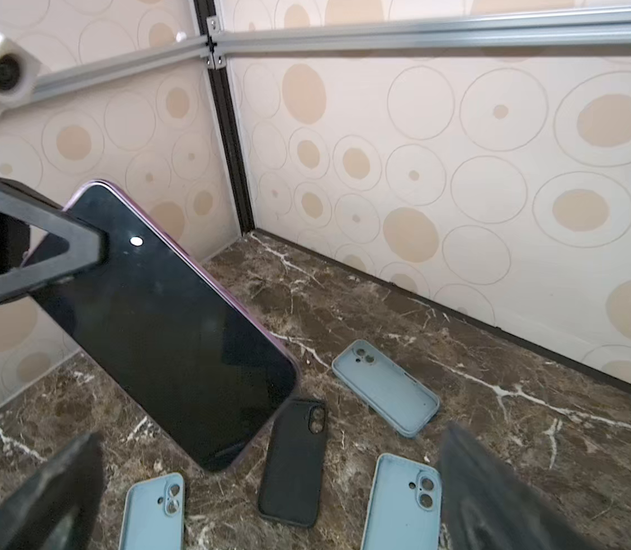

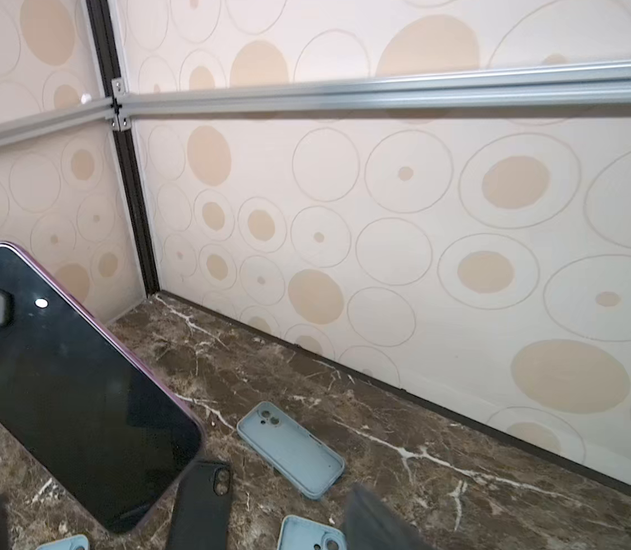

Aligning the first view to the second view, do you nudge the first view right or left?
left
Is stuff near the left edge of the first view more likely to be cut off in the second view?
yes
